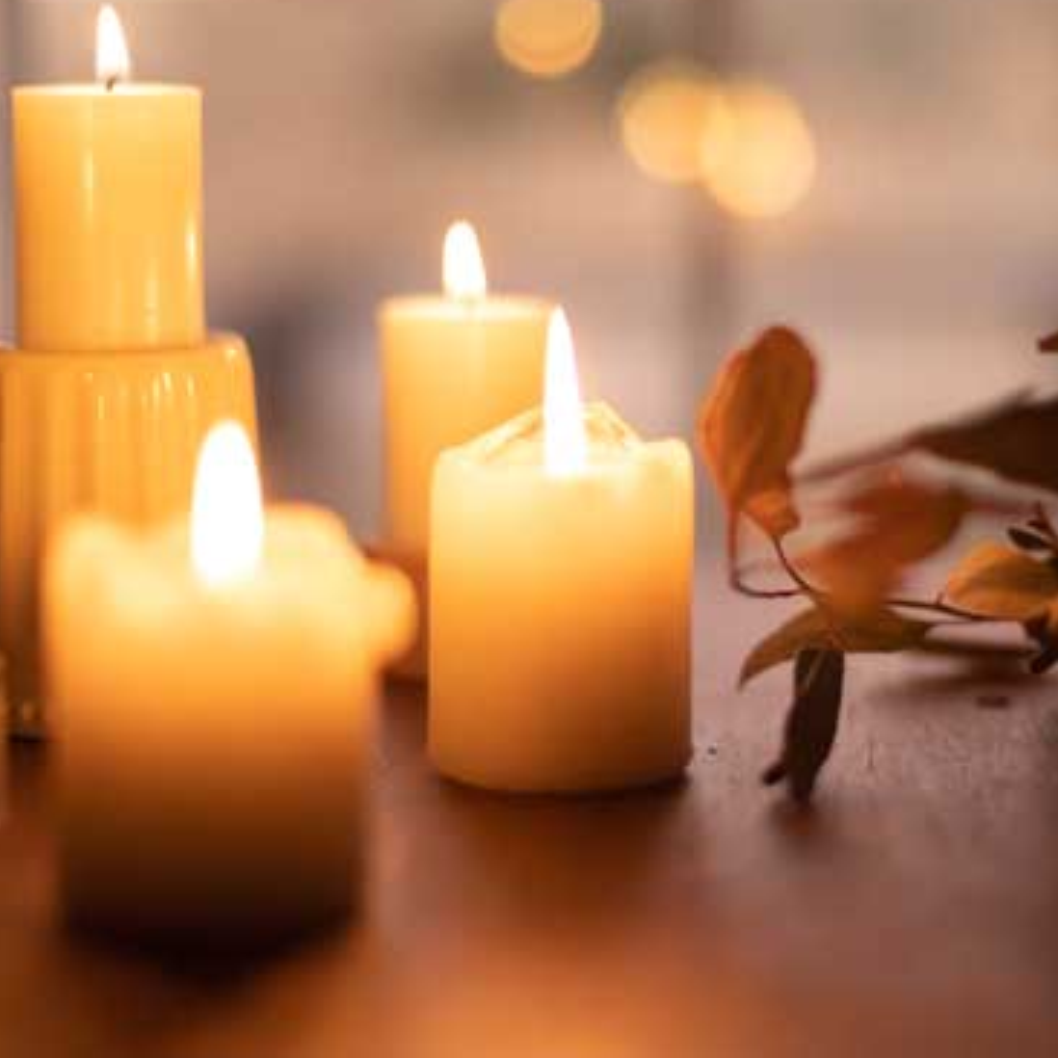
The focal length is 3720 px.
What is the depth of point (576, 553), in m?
0.944
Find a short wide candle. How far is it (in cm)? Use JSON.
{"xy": [215, 712], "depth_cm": 82.2}
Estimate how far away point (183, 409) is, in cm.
99.9
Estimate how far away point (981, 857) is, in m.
0.892
